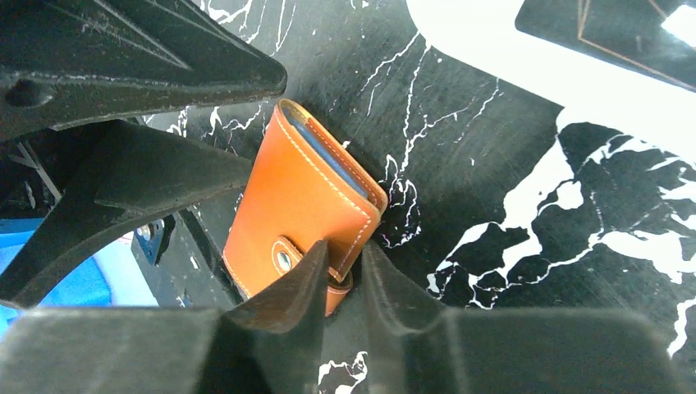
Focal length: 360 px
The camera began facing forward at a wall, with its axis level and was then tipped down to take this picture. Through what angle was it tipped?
roughly 47°
